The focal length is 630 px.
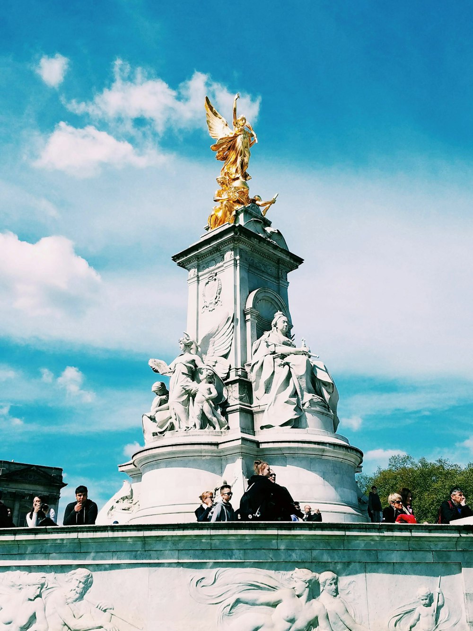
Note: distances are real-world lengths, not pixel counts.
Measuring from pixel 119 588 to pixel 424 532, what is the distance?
4401mm

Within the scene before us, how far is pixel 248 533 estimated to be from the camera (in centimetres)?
870

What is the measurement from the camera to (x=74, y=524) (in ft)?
33.0

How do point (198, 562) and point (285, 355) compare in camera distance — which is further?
point (285, 355)

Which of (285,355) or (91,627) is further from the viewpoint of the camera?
(285,355)

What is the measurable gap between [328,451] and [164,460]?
4.72 metres

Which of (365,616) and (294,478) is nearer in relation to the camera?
(365,616)

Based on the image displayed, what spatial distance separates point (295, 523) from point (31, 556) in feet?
13.1

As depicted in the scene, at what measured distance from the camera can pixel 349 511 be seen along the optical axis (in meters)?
17.2

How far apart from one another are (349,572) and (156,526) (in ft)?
9.12

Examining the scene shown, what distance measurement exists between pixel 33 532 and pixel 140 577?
1864 millimetres

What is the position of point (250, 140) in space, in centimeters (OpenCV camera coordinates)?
(58, -699, 2500)

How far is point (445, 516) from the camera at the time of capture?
34.6 feet

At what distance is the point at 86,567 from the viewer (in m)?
9.04

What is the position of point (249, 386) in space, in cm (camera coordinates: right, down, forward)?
(43, 226, 1980)

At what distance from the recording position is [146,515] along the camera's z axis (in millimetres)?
17406

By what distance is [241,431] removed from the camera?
18.4 m

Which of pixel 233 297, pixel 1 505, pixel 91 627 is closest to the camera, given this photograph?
pixel 91 627

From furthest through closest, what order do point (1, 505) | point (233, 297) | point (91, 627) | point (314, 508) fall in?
point (233, 297), point (314, 508), point (1, 505), point (91, 627)

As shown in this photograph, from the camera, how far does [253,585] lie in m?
8.56

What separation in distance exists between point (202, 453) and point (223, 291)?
20.4ft

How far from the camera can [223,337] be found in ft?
69.9

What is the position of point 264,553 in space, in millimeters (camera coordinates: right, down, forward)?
(393, 3325, 8742)
